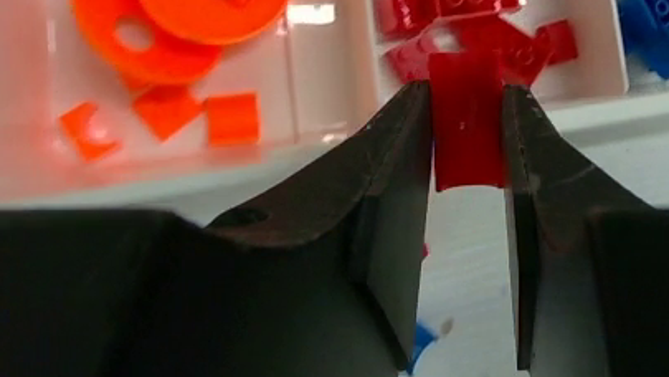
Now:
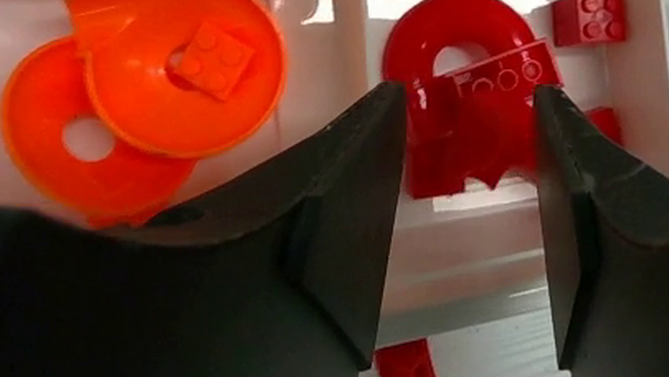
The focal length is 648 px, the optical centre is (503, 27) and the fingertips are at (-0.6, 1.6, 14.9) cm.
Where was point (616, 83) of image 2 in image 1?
out of view
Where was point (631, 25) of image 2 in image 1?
out of view
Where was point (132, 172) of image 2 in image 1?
[170, 59]
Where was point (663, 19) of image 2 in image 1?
out of view
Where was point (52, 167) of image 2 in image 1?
[108, 51]
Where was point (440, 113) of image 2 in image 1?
[422, 18]
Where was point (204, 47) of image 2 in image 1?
out of view
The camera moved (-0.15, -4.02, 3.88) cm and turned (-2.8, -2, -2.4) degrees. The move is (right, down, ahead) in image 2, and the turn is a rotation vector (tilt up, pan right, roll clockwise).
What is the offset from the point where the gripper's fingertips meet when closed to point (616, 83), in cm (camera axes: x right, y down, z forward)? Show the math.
In image 1: out of view, so can't triangulate
Estimated depth ≈ 21.4 cm
Right of the camera = (x − centre x) × depth / focal length = (616 − 503) × 21.4 / 648 = 3.7 cm
Down from the camera = (y − centre y) × depth / focal length = (83 − 27) × 21.4 / 648 = 1.8 cm
From the fingertips = (right, down, depth) − fingertips = (3.7, 1.8, 21.4) − (-0.6, 1.6, 14.9) = (4.3, 0.2, 6.5) cm
Between the fingers? no
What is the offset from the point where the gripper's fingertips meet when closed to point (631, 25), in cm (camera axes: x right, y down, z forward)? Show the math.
In image 1: out of view, so can't triangulate
Estimated depth ≈ 20.3 cm
Right of the camera = (x − centre x) × depth / focal length = (631 − 503) × 20.3 / 648 = 4.0 cm
Down from the camera = (y − centre y) × depth / focal length = (25 − 27) × 20.3 / 648 = -0.1 cm
From the fingertips = (right, down, depth) − fingertips = (4.0, -0.1, 20.3) − (-0.6, 1.6, 14.9) = (4.6, -1.7, 5.4) cm
Between the fingers? no
